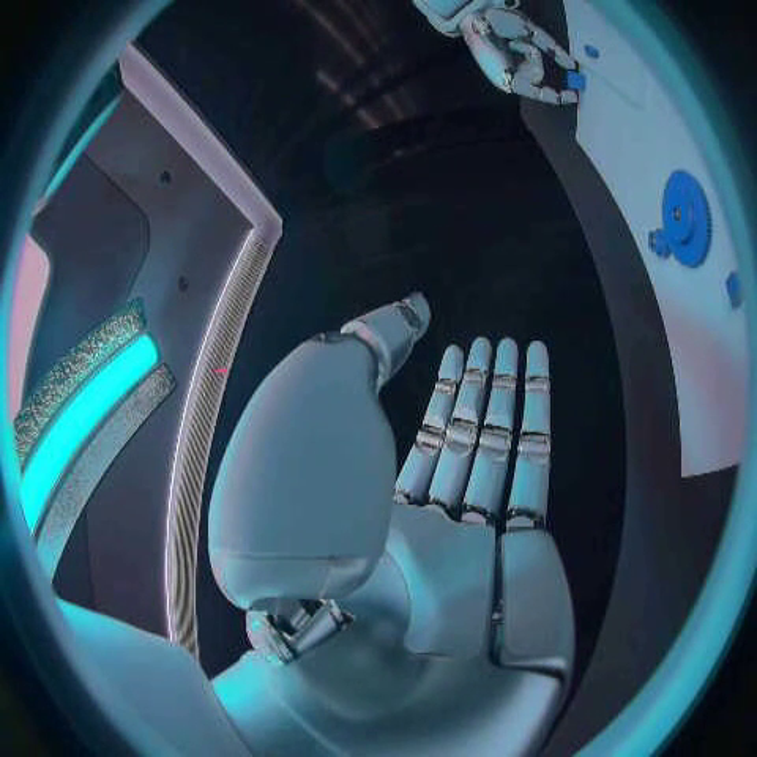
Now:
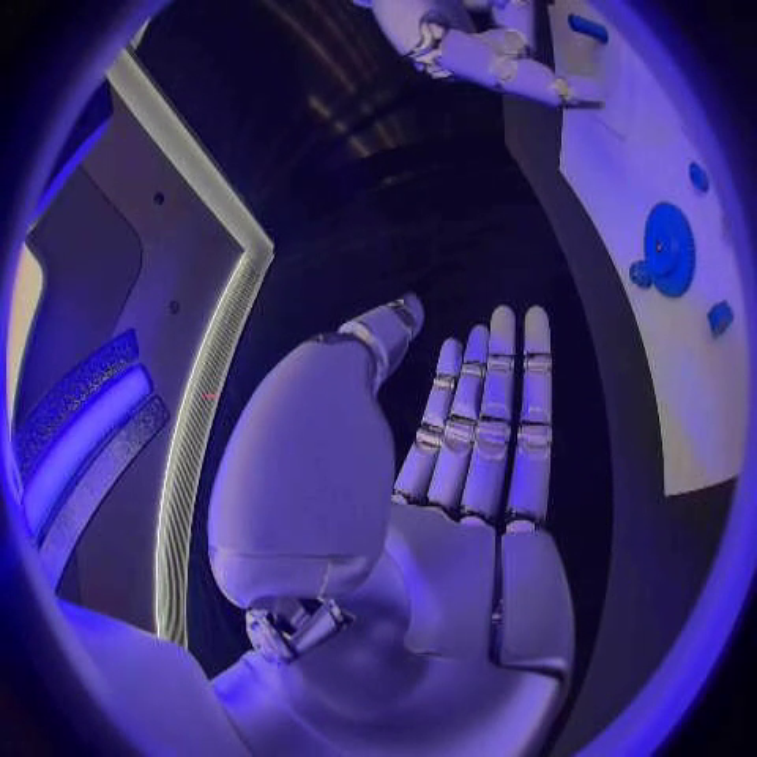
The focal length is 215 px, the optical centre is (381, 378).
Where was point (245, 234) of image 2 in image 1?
[253, 209]
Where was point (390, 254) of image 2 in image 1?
[400, 229]
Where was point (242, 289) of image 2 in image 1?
[251, 263]
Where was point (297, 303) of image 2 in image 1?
[306, 277]
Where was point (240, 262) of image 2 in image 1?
[249, 237]
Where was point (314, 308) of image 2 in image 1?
[323, 282]
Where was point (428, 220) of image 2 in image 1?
[439, 195]
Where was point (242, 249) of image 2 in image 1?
[250, 225]
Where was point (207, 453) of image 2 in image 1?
[216, 427]
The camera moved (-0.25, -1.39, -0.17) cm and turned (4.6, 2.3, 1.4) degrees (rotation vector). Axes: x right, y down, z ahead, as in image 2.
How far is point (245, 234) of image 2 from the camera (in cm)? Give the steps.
Match in image 1: (253, 209)
Lens distortion: too large to triangulate
Depth ≈ 126.8 cm
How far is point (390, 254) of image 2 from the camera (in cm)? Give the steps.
Match in image 1: (400, 229)
Lens distortion: too large to triangulate
Depth ≈ 91.1 cm
